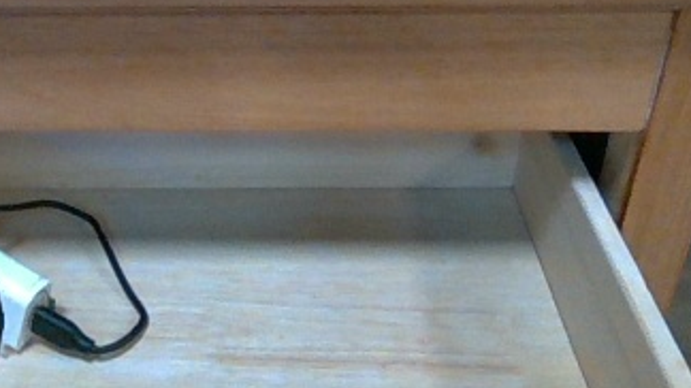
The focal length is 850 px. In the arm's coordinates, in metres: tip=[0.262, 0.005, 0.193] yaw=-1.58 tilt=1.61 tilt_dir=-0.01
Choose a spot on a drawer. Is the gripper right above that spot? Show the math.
Drawer: at (284, 376)
Where the gripper would land: below the image
Error right in the image ≈ -0.007 m
Error up in the image ≈ 0.206 m
Image right, in the arm's axes = (cos(yaw), sin(yaw)) = (cos(-1.58), sin(-1.58)) = (-0.009, -1.000)
Image up, in the arm's axes = (-sin(yaw), cos(yaw)) = (1.000, -0.009)
Move = error right × image right + error up × image up = -0.007 × (-0.009, -1.000) + 0.206 × (1.000, -0.009) = (0.206, 0.005) m
Target = tip + move = (0.262, 0.005) + (0.206, 0.005) = (0.468, 0.010) m
Length of the move = √(0.206² + 0.005²) = 0.206 m
Lined up (within 0.02 m)? 0.206 ≥ 0.02, so no
